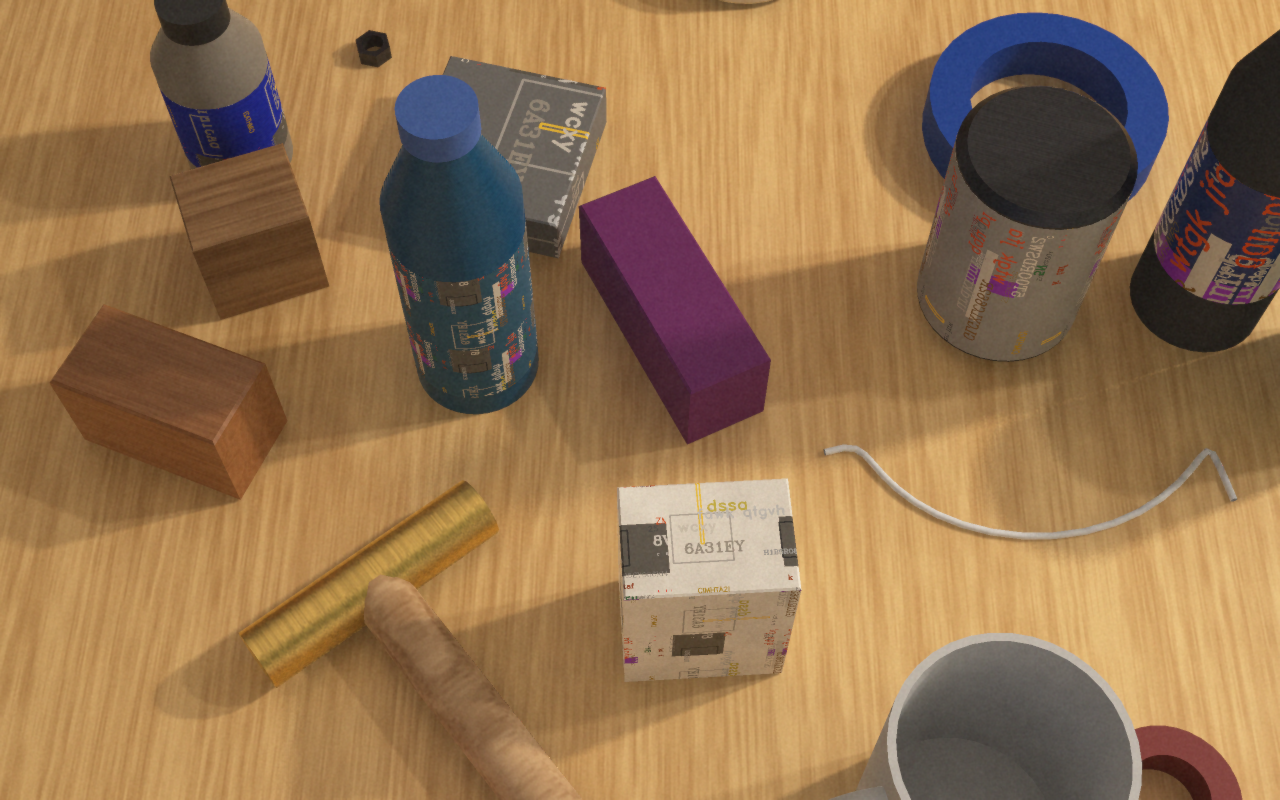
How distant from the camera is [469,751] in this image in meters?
0.61

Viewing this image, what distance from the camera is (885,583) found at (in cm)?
66.6

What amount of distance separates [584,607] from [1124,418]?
0.841 feet

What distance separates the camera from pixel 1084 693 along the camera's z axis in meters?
0.54

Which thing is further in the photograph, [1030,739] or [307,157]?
[307,157]

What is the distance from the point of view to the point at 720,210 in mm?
763

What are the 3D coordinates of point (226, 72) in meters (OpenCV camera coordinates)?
(-0.183, -0.145, 0.701)

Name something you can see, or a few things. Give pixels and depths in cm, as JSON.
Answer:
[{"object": "box", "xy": [706, 578], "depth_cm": 57.2}]

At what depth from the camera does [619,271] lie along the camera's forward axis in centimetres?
68.9

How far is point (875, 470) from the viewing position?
2.265 ft

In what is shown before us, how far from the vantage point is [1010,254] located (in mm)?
648

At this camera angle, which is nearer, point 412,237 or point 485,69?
point 412,237

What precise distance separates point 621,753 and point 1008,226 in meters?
0.26

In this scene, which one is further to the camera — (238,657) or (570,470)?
(570,470)

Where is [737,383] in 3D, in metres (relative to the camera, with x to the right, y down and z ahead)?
(0.041, -0.007, 0.671)

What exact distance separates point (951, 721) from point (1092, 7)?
1.354ft

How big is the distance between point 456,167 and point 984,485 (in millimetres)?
273

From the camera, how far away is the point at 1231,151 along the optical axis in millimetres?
623
